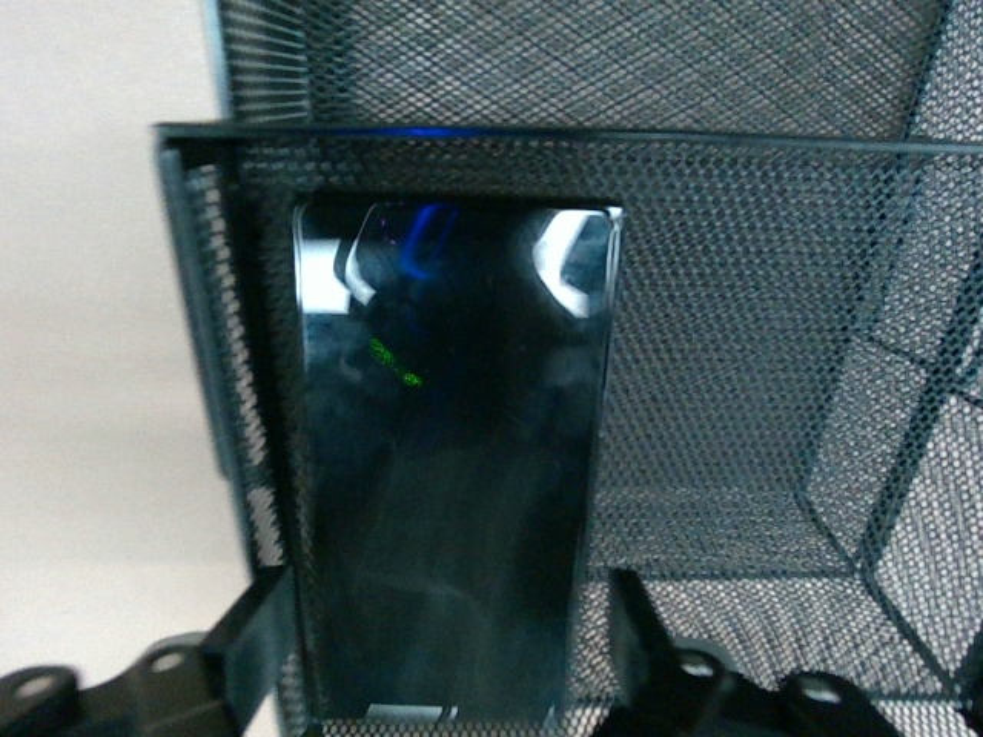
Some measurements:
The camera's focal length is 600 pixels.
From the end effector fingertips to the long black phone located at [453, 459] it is 4 centimeters.
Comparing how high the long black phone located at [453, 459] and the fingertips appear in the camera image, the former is higher.
